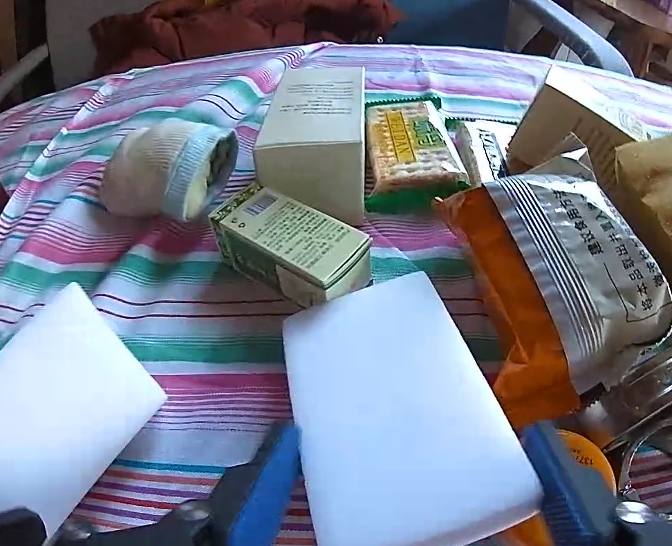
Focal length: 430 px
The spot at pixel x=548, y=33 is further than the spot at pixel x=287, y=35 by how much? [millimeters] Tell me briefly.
About 335 mm further away.
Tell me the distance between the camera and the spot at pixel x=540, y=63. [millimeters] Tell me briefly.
The depth is 370 mm.
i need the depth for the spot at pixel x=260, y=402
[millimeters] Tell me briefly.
Somewhere near 154 mm.
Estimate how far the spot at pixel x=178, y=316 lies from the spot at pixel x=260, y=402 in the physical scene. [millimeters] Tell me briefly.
I get 60 mm.
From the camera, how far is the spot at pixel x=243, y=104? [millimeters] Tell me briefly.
Estimated at 303 mm.
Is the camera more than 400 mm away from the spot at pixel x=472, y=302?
No
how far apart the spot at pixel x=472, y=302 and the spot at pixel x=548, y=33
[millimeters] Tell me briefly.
My estimate is 1185 mm.
